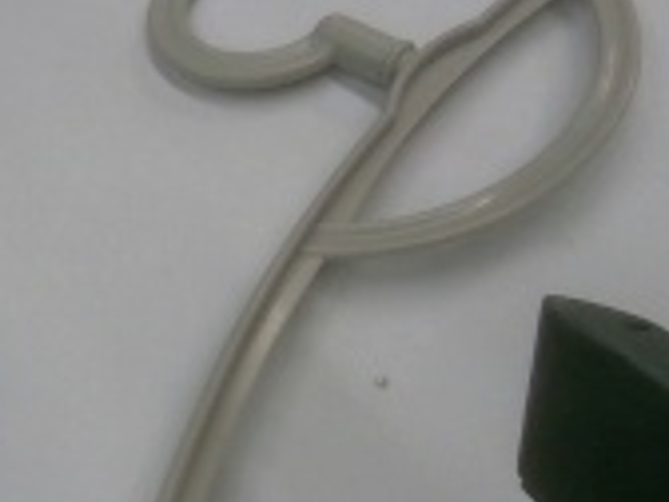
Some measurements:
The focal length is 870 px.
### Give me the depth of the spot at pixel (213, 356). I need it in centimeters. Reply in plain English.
In this image, the depth of the spot at pixel (213, 356) is roughly 19.9cm.

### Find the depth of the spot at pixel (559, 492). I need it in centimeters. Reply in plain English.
The distance from the camera to the spot at pixel (559, 492) is 9.9cm.

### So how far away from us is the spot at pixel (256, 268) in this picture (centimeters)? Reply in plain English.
Measured from the camera, the spot at pixel (256, 268) is 21.2cm away.

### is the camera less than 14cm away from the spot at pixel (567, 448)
Yes.

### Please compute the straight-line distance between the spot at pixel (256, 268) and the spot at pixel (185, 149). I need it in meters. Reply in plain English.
In the real scene, the spot at pixel (256, 268) and the spot at pixel (185, 149) are separated by 0.043m, point to point.

